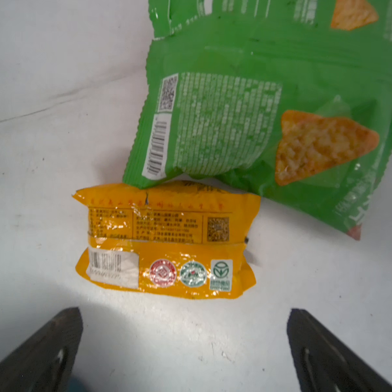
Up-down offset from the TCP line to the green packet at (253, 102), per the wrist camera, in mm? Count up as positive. 79
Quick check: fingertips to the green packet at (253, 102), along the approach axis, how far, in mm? 38
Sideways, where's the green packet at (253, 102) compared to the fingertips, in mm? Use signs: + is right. 27
